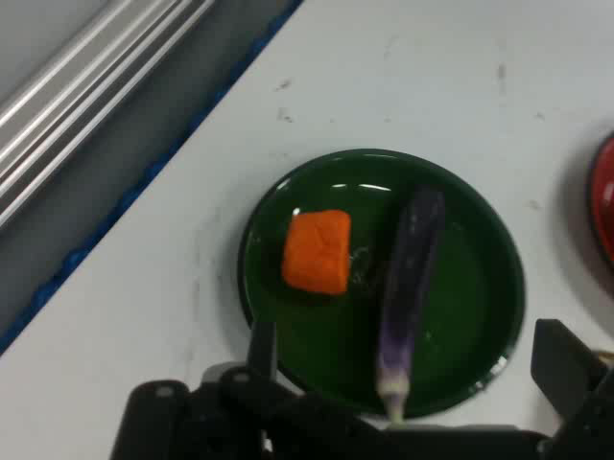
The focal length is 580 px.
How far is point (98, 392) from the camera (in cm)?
42.4
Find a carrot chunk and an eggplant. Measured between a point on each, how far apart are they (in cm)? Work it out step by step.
Carrot chunk: pixel (318, 250), depth ≈ 43.0 cm
Eggplant: pixel (409, 279), depth ≈ 43.9 cm
Offset across the image ≈ 7.2 cm
Depth offset = 43.9 - 43.0 = 0.9 cm
Distance = √(offset across the image² + depth offset²) = √(7.2² + 0.9²) = 7.3 cm
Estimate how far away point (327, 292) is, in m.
0.447
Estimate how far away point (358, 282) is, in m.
0.477
